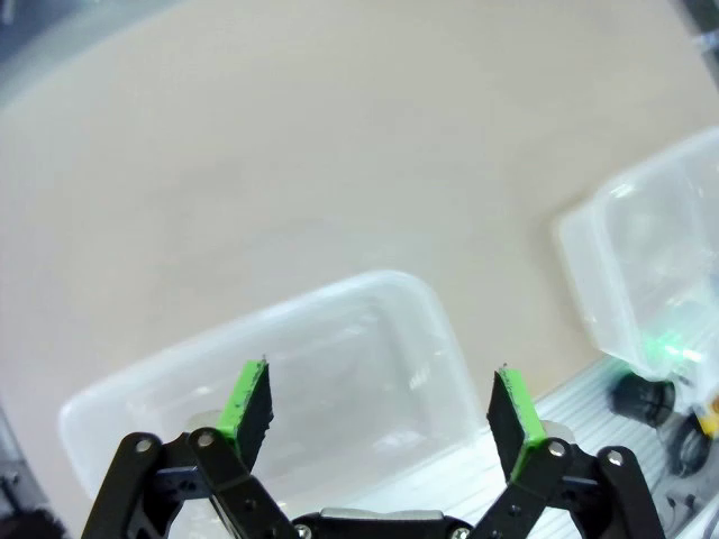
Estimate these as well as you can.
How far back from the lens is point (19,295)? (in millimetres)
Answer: 346 mm.
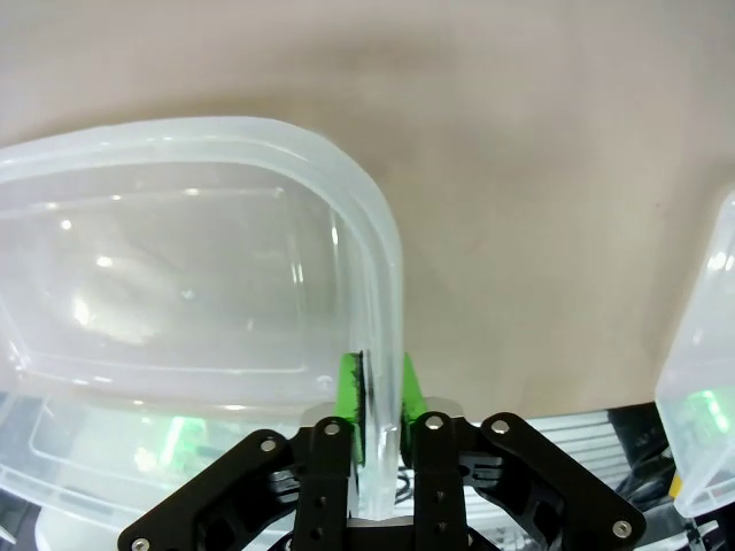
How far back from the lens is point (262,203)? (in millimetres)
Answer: 172 mm.
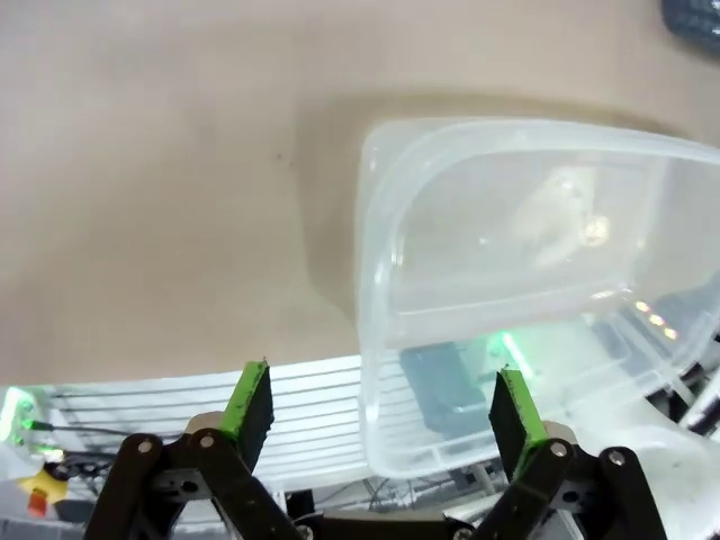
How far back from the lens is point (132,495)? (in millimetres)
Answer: 76 mm.
